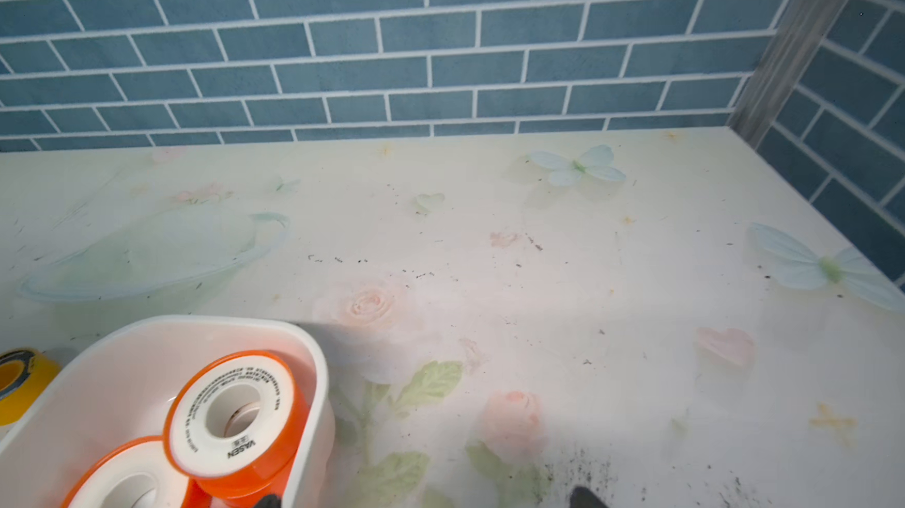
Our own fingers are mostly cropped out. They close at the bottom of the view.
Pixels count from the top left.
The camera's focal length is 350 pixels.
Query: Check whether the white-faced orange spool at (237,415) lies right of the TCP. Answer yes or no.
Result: No.
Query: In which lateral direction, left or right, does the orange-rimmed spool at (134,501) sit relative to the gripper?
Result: To center on the orange-rimmed spool at (134,501), the arm must translate left.
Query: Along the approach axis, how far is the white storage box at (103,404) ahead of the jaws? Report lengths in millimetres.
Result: Looking down the gripper's axis, the fingertips are behind the white storage box by 113 millimeters.
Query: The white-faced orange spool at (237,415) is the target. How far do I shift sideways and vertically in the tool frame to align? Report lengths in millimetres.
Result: The sideways and vertical offset from the gripper's axis to the white-faced orange spool at (237,415) is 114 millimeters to the left and 68 millimeters down.
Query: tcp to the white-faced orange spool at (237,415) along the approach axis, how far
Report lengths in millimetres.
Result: The approach-axis offset between the TCP and the white-faced orange spool at (237,415) is 104 millimeters.
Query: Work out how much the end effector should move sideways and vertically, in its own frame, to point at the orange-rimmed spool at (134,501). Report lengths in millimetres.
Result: The in-plane displacement from the gripper axis to the orange-rimmed spool at (134,501) amounts to 173 millimeters to the left and 106 millimeters down.
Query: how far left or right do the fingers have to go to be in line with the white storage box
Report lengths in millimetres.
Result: The lateral offset of the white storage box from the gripper fingertips is 207 millimeters to the left.
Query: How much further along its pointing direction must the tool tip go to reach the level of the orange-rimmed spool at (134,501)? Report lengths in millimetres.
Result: The forward offset of the orange-rimmed spool at (134,501) from the gripper's fingertips along the tool axis is 75 millimeters.
